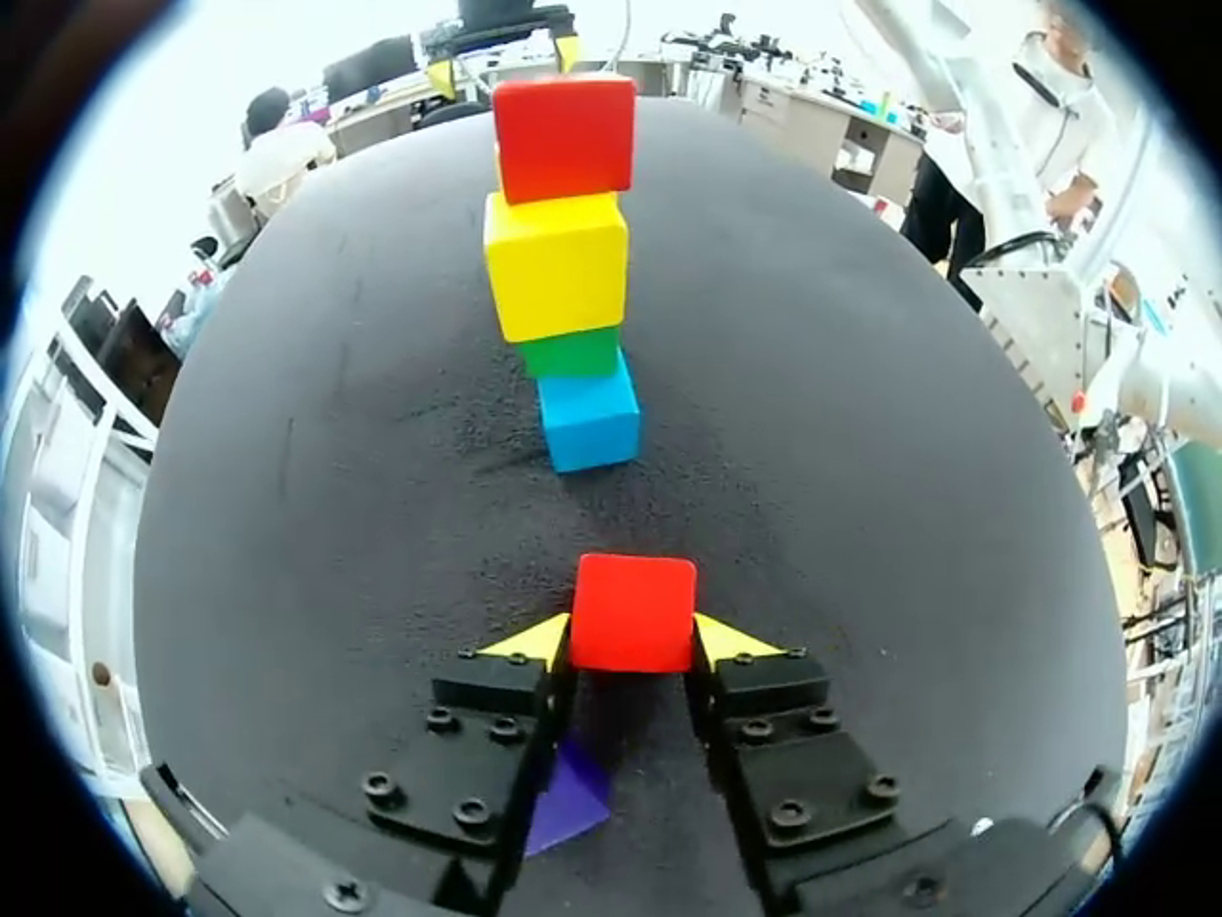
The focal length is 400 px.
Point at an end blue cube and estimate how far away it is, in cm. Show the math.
Location: (592, 415)
Edge pixels: (542, 426), (637, 402)
Size in pixels = √((637 − 542)² + (426 − 402)²) = 98 px
Actual size ≈ 3.0 cm
Distance from the camera = focal length × actual size / size in pixels = 400 × 3.0 / 98 = 12.2 cm
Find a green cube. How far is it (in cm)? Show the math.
Location: (583, 352)
Edge pixels: (522, 354), (617, 351)
Size in pixels = √((617 − 522)² + (354 − 351)²) = 95 px
Actual size ≈ 2.9 cm
Distance from the camera = focal length × actual size / size in pixels = 400 × 2.9 / 95 = 12.2 cm
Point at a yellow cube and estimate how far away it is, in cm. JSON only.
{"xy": [558, 253], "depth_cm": 7.7}
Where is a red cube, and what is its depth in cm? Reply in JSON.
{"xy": [634, 606], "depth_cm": 9.5}
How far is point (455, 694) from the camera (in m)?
0.07
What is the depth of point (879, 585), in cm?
12.9
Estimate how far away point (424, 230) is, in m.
0.23
